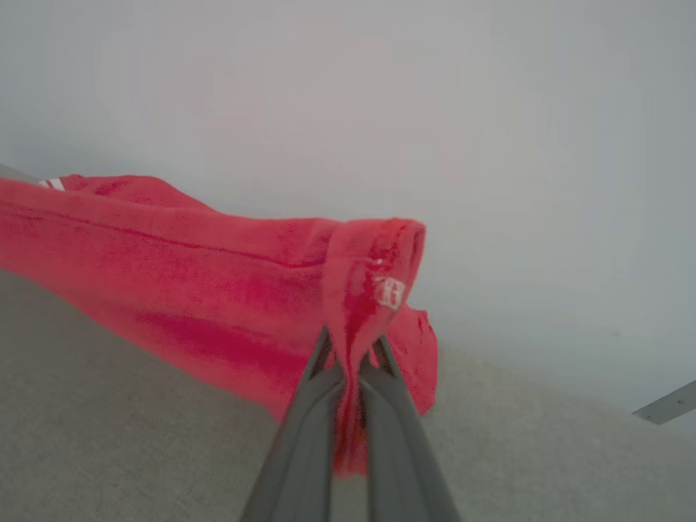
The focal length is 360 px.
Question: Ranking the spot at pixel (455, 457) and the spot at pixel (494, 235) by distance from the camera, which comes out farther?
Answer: spot at pixel (494, 235)

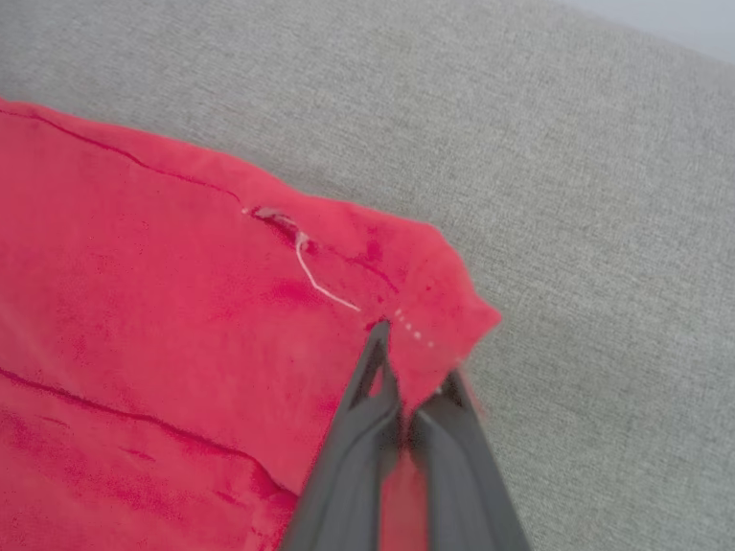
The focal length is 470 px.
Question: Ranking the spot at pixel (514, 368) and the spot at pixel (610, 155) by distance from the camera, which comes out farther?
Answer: spot at pixel (610, 155)

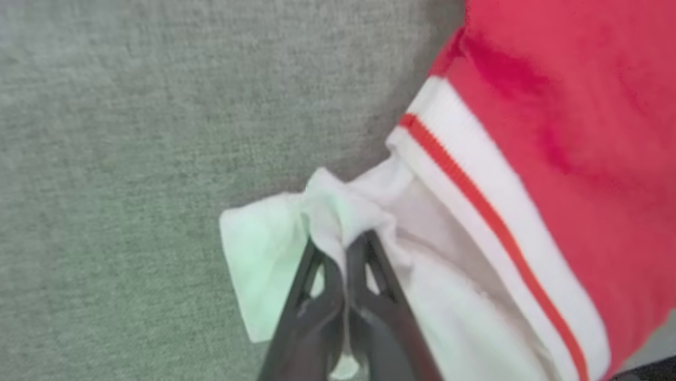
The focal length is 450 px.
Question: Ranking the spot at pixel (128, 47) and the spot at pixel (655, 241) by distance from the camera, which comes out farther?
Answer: spot at pixel (655, 241)

